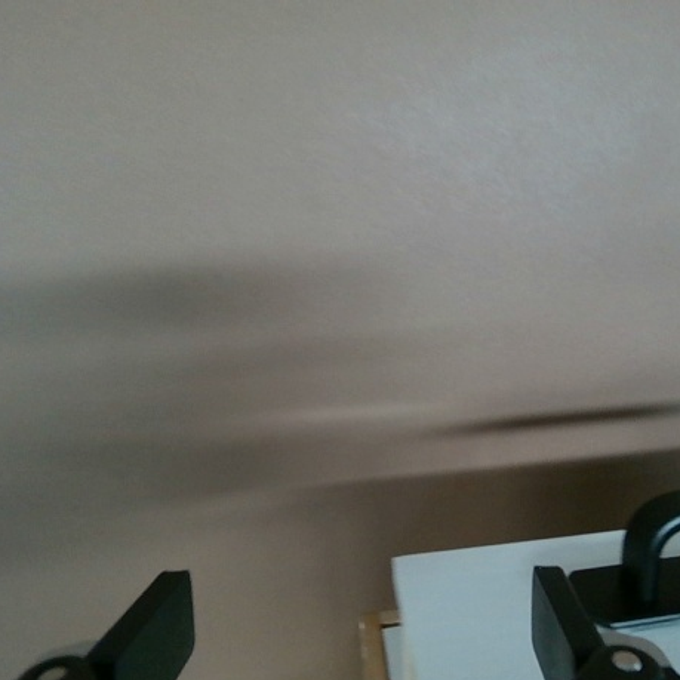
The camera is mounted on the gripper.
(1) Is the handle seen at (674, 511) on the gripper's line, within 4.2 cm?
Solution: No.
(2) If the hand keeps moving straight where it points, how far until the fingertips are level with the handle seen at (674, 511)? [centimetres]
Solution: It's 3.4 cm.
